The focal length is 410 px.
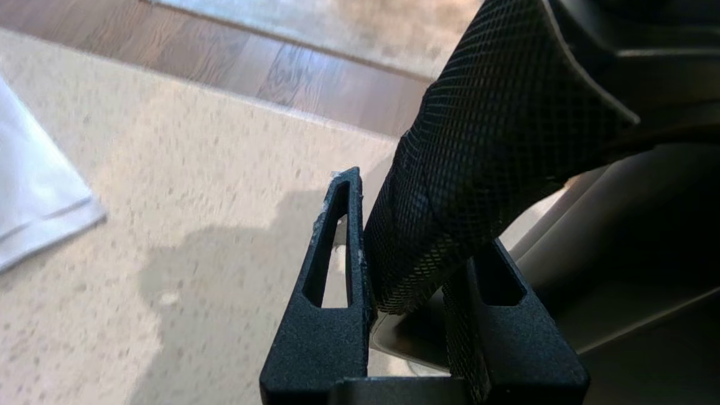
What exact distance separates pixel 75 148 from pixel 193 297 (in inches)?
5.98

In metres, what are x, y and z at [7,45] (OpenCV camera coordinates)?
(-0.296, -0.132, 0.339)

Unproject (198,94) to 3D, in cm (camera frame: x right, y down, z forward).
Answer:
(-14.0, -9.4, 35.1)

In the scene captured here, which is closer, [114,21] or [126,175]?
[126,175]

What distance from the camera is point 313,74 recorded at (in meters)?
1.603

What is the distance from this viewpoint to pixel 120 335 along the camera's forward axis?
0.781 feet

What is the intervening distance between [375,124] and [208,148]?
47.87 inches

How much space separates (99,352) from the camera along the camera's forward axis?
0.231 meters

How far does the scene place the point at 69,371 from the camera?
0.734 ft

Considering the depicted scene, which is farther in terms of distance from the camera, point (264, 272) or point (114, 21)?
point (114, 21)

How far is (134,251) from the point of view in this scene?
0.875 feet

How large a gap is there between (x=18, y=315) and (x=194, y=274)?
9.6 cm

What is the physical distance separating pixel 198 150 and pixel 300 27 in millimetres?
1604

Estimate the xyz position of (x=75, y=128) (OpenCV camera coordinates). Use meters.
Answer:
(-0.219, -0.057, 0.309)

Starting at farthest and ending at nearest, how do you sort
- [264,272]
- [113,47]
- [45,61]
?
[113,47], [45,61], [264,272]

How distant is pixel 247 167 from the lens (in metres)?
0.320

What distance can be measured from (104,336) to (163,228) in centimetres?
7.6

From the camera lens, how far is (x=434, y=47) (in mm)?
1829

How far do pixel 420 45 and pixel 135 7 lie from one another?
120.3 centimetres

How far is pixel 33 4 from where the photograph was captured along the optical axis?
1512mm

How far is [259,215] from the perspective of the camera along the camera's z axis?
0.298 meters

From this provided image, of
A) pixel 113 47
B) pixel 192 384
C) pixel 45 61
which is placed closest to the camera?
pixel 192 384

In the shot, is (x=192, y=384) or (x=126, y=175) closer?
(x=192, y=384)
